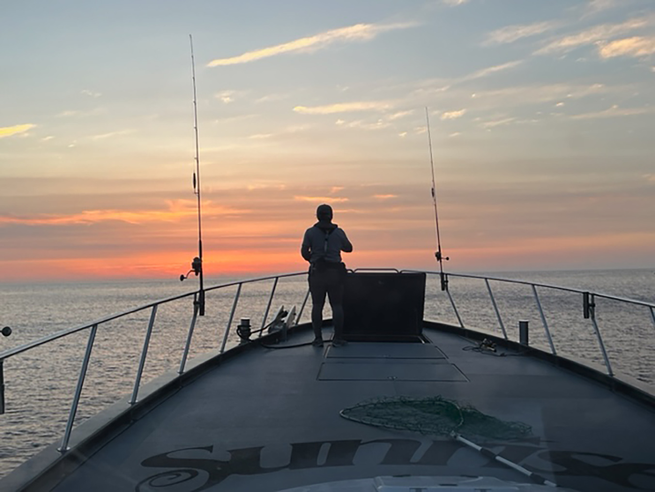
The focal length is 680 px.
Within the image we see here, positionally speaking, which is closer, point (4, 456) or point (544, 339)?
point (4, 456)

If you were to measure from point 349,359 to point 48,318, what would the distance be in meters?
65.8

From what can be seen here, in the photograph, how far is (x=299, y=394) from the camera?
5.85 meters

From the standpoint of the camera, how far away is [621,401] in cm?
560

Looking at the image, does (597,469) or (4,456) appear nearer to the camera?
(597,469)

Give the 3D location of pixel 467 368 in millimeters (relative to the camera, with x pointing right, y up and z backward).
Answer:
(1495, -1304, -7199)

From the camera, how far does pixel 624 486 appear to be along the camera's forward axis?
3.50 metres

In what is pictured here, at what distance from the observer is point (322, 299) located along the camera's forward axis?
846 cm

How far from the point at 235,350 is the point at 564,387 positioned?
12.7 feet

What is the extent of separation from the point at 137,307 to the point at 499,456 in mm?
3119

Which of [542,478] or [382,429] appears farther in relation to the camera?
[382,429]

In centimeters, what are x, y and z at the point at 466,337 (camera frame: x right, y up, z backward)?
(205, -135, -999)

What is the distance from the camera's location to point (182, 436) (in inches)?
178

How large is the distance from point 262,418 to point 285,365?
7.88ft

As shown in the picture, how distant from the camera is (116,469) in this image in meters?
3.80

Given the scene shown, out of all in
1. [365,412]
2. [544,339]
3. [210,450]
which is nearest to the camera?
[210,450]

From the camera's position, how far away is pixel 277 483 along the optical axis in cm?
352

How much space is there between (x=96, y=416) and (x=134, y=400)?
18.7 inches

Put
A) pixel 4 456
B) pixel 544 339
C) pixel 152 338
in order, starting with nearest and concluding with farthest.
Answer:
pixel 4 456 → pixel 544 339 → pixel 152 338

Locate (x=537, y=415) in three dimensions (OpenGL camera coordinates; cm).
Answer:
(157, -127, -508)

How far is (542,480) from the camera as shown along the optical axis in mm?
3475

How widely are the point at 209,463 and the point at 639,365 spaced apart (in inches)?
934

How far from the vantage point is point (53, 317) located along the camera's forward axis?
223 ft
